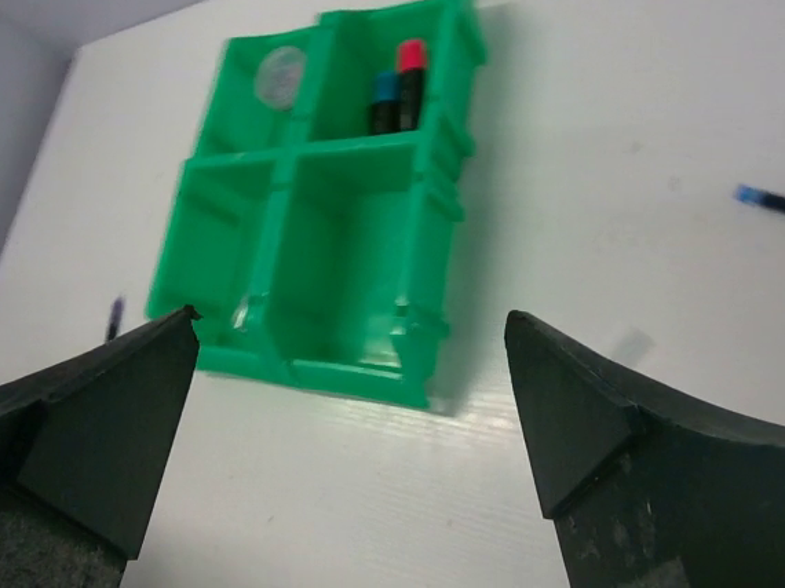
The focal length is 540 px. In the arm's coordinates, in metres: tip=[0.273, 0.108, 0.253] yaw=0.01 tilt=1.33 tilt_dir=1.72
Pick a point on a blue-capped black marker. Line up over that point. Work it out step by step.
Blue-capped black marker: at (751, 196)
Where the gripper would land: (552, 420)
Offset right in the picture ≈ 0.135 m
Offset up in the picture ≈ 0.123 m
Picture right, in the arm's axes = (cos(yaw), sin(yaw)) = (cos(0.01), sin(0.01)) = (1.000, 0.010)
Picture up, in the arm's axes = (-sin(yaw), cos(yaw)) = (-0.010, 1.000)
Move = offset right * picture right + offset up * picture up = 0.135 * (1.000, 0.010) + 0.123 * (-0.010, 1.000) = (0.134, 0.124) m
New position = tip + move = (0.273, 0.108) + (0.134, 0.124) = (0.407, 0.232) m
Length of the move = sqrt(0.134^2 + 0.124^2) = 0.183 m
Lined up already (within 0.02 m)? 0.183 >= 0.02, so no
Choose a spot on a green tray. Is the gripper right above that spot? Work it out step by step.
Green tray: at (310, 236)
Where the gripper would land: (552, 420)
Offset right in the picture ≈ -0.153 m
Offset up in the picture ≈ 0.140 m
Picture right, in the arm's axes = (cos(yaw), sin(yaw)) = (cos(0.01), sin(0.01)) = (1.000, 0.010)
Picture up, in the arm's axes = (-sin(yaw), cos(yaw)) = (-0.010, 1.000)
Move = offset right * picture right + offset up * picture up = -0.153 * (1.000, 0.010) + 0.140 * (-0.010, 1.000) = (-0.154, 0.138) m
New position = tip + move = (0.273, 0.108) + (-0.154, 0.138) = (0.119, 0.246) m
Length of the move = sqrt((-0.154)^2 + 0.138^2) = 0.207 m
Lined up (within 0.02 m)? 0.207 >= 0.02, so no
